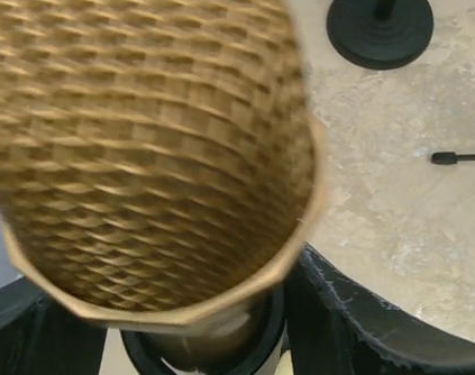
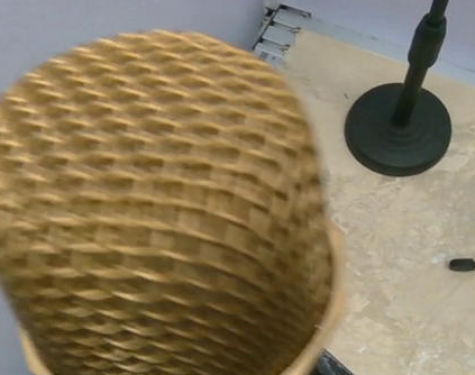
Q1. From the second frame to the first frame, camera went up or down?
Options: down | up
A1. down

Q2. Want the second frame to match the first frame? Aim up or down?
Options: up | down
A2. down

